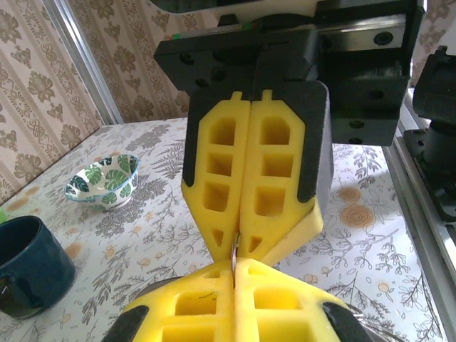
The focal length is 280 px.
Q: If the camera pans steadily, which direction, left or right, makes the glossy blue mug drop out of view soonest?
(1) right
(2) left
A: 1
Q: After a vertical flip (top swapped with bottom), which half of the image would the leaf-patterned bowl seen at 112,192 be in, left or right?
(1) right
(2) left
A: 2
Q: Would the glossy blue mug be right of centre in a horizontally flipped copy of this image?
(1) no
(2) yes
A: 2
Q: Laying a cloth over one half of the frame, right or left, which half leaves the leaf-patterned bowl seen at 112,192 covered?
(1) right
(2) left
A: 2
